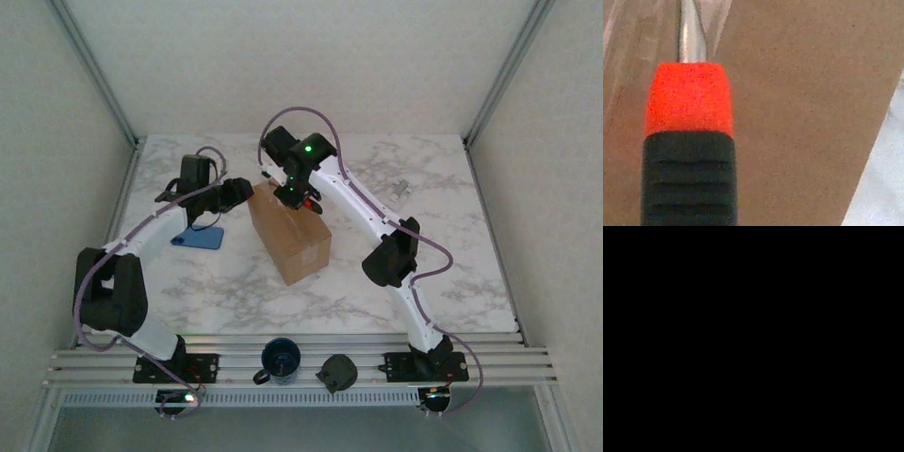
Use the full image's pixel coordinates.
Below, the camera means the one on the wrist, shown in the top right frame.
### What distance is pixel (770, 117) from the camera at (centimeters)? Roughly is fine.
Somewhere near 10 cm.

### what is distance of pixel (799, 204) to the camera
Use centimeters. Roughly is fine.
10 cm, roughly.

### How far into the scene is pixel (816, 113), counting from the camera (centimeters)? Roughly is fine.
Roughly 10 cm from the viewpoint.

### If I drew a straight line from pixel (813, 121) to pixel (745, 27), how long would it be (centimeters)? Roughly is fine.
They're about 3 cm apart.

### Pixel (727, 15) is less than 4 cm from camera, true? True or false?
false

